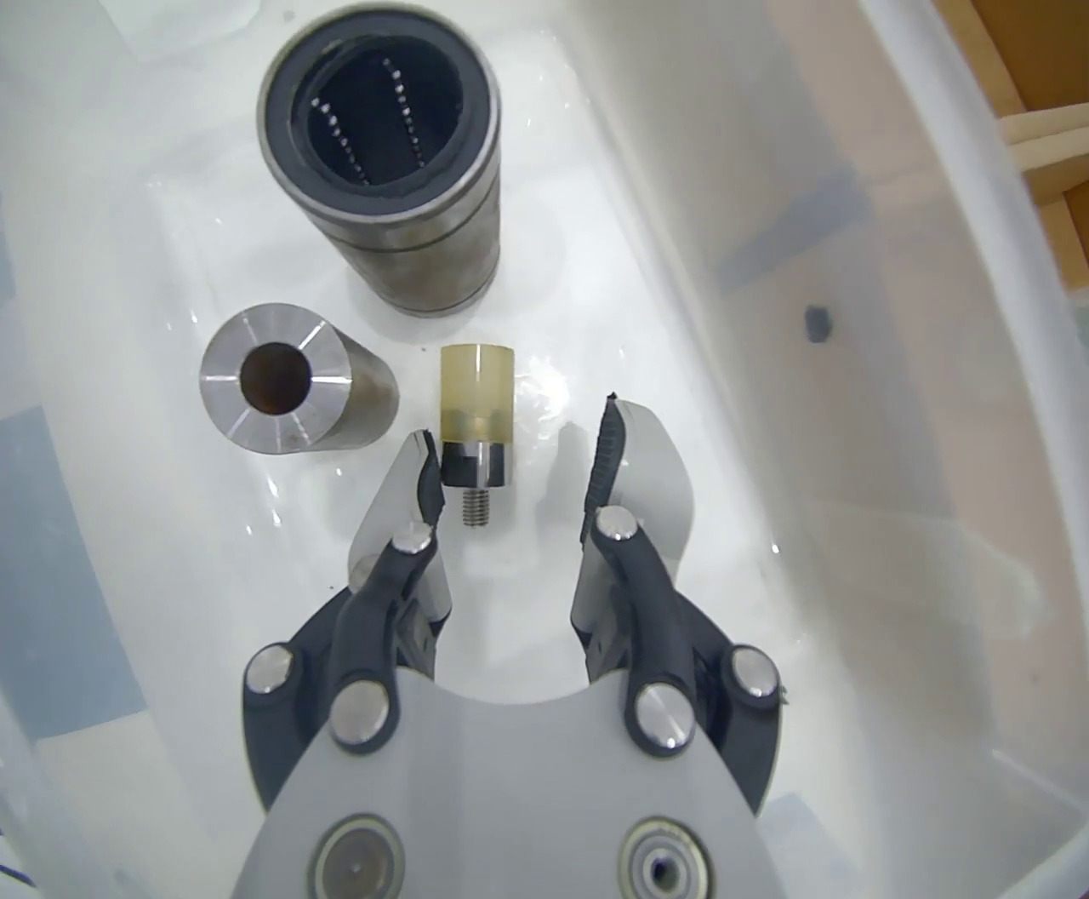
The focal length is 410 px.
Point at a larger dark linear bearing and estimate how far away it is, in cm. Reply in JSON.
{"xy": [379, 104], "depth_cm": 9.5}
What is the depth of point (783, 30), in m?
0.085
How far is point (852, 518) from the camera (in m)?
0.120
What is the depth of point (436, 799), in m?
0.049
